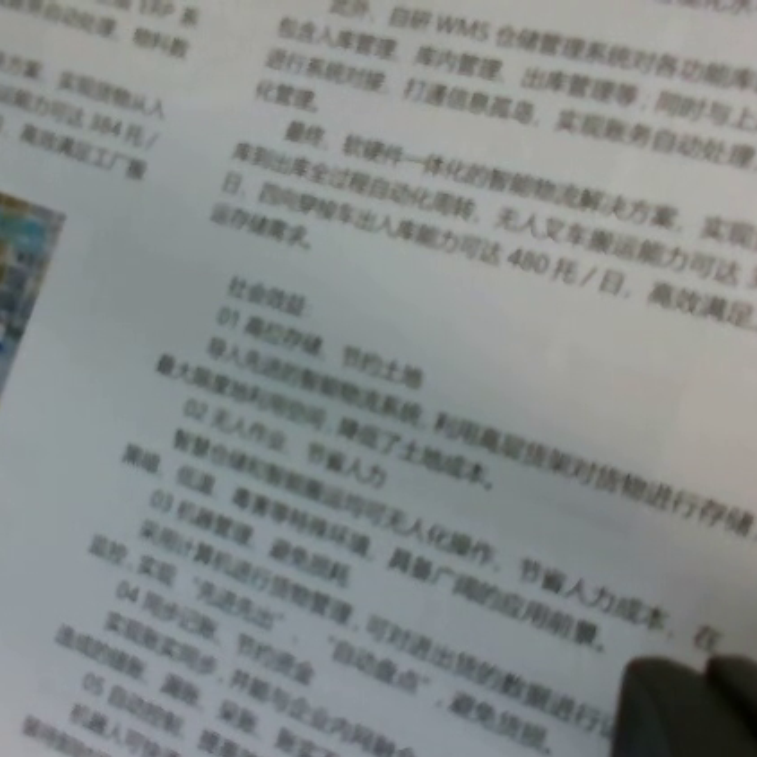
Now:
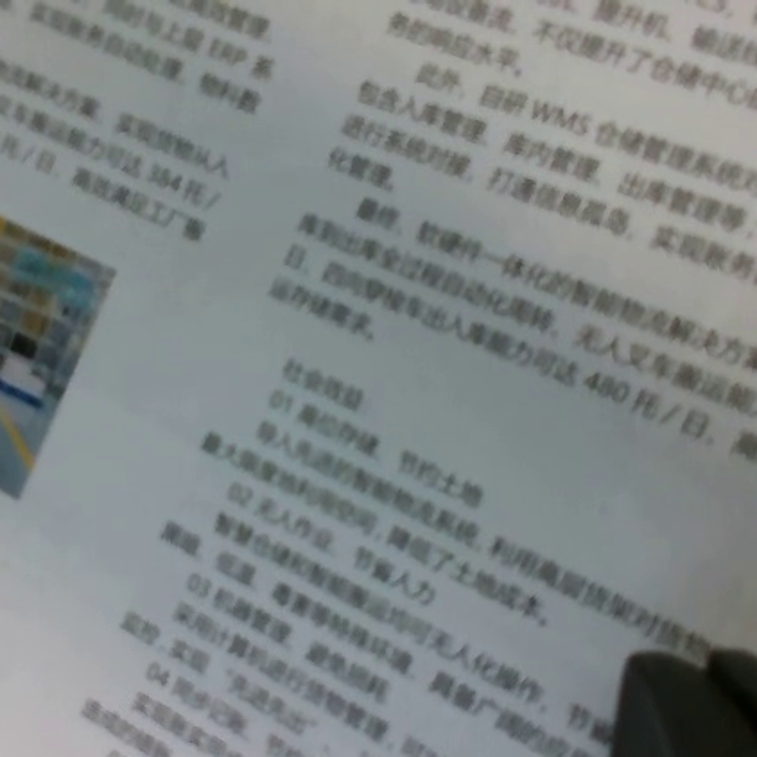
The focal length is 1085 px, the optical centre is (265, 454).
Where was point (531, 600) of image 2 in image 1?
[476, 467]
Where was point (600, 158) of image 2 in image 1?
[502, 58]
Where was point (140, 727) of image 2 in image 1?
[114, 645]
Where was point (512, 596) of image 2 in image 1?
[457, 466]
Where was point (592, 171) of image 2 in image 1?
[496, 71]
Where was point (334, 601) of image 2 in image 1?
[292, 497]
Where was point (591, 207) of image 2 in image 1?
[498, 102]
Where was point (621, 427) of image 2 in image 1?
[544, 296]
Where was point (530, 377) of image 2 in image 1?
[457, 262]
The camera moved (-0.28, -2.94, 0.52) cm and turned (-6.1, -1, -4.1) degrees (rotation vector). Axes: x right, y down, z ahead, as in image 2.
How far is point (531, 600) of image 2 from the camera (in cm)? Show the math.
Match in image 1: (476, 467)
Lens distortion: small
Without the rotation = (476, 467) rotated by (6.1, 1, 4.1) degrees = (499, 367)
Shift in y = 367 - 600 = -233 px
Pixels from centre = 367 - 454 = -87 px
Depth = (focal length × move down - pixels from centre × move ahead) / shift = (1085 × (-2.94) - (-87) × 0.52) / (-233) = (-3189.9 - (-45.24)) / (-233) = -3144.66 / (-233) = 13.5 cm
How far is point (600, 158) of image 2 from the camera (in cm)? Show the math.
Match in image 1: (502, 58)
Lens distortion: small
Without the rotation = (502, 58) rotated by (6.1, 1, 4.1) degrees = (567, -61)
Shift in y = -61 - 158 = -219 px
Pixels from centre = -61 - 454 = -515 px
Depth = (focal length × move down - pixels from centre × move ahead) / shift = (1085 × (-2.94) - (-515) × 0.52) / (-219) = (-3189.9 - (-267.8)) / (-219) = -2922.1 / (-219) = 13.3 cm
